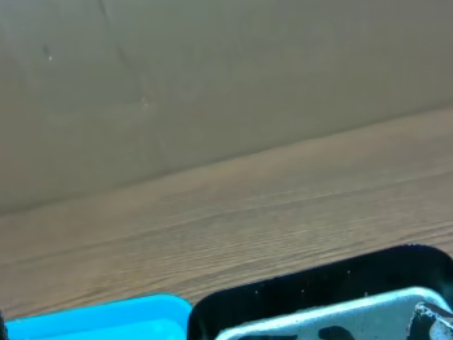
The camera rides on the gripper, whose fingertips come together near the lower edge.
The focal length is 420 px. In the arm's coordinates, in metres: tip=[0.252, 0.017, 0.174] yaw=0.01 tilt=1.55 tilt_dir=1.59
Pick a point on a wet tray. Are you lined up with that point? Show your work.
Wet tray: at (292, 327)
Where the gripper would land if lowered vertically: below the image
Error right in the image ≈ 0.011 m
Error up in the image ≈ 0.162 m
Image right, in the arm's axes = (cos(yaw), sin(yaw)) = (cos(0.01), sin(0.01)) = (1.000, 0.010)
Image up, in the arm's axes = (-sin(yaw), cos(yaw)) = (-0.010, 1.000)
Move = error right × image right + error up × image up = 0.011 × (1.000, 0.010) + 0.162 × (-0.010, 1.000) = (0.009, 0.162) m
Goal = tip + move = (0.252, 0.017) + (0.009, 0.162) = (0.261, 0.179) m
Length of the move = √(0.009² + 0.162²) = 0.162 m
Lined up (within 0.02 m)? 0.162 ≥ 0.02, so no
